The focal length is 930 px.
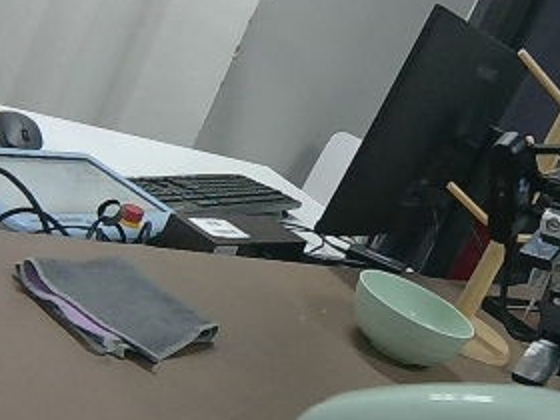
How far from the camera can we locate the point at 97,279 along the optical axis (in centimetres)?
78.3

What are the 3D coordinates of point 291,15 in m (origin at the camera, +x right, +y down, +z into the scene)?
(0.033, -0.552, 2.650)

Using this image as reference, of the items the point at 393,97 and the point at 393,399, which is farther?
the point at 393,97

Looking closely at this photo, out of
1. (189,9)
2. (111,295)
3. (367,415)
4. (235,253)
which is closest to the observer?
(367,415)

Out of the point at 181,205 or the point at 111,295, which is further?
the point at 181,205

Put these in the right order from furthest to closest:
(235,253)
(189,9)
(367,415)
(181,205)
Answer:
(189,9) > (181,205) > (235,253) > (367,415)

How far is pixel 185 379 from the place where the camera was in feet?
2.314

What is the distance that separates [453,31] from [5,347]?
2.313 feet

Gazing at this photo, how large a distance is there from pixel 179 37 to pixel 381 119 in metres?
1.670

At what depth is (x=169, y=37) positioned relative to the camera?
272.3cm

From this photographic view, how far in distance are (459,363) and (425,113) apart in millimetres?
348

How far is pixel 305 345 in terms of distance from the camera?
0.873 m

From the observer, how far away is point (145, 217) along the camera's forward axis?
1219 millimetres

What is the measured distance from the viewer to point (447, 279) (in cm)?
135.6

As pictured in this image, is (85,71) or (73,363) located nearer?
(73,363)

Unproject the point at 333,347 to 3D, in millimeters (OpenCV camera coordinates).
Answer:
(51, 132, 897)

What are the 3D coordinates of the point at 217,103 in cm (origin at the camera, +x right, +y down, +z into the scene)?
(-17.2, -29.8, 263.3)

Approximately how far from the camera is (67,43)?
115.60 inches

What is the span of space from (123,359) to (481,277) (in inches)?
21.02

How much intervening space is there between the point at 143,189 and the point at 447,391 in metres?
1.279

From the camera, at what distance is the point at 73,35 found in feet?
9.563

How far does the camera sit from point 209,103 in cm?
261.9

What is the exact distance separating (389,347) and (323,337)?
2.65 inches
